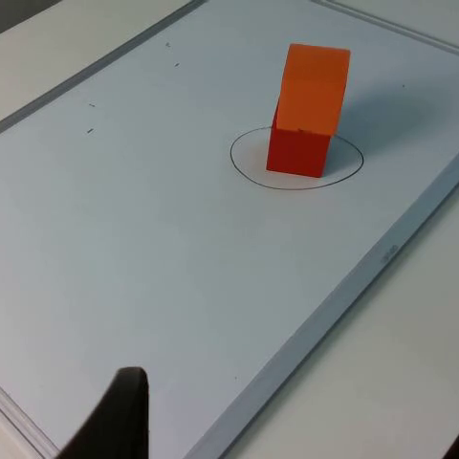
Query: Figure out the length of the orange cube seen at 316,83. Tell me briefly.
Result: About 11.1 centimetres.
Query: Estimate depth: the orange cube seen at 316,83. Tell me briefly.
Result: I'd say 46.0 centimetres.
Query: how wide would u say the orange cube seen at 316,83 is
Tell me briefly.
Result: Something like 5.2 centimetres.
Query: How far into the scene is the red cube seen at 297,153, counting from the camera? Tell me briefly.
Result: Somewhere near 51.4 centimetres.
